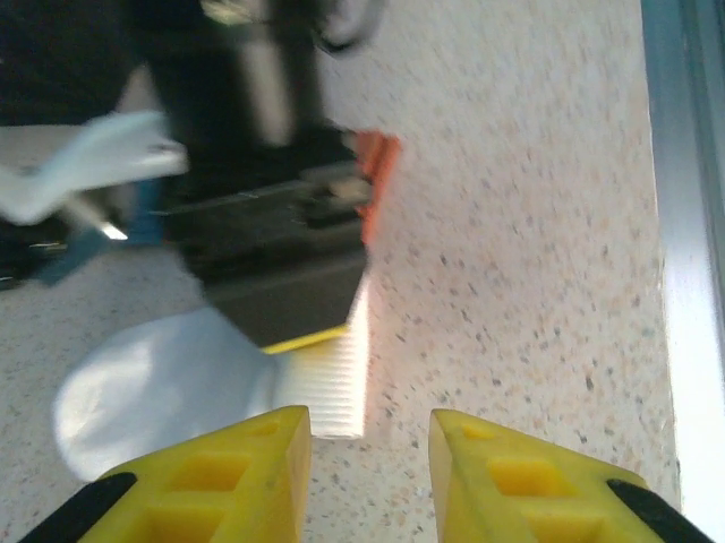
camera-to-point (449, 420) distance (millimeters) = 82
front-most of point (556, 161), point (360, 55) = point (556, 161)
range to point (389, 404) (millimeters) = 204
farther item, point (194, 41) vs point (145, 414) = point (145, 414)
depth to point (400, 101) (millimeters) = 271
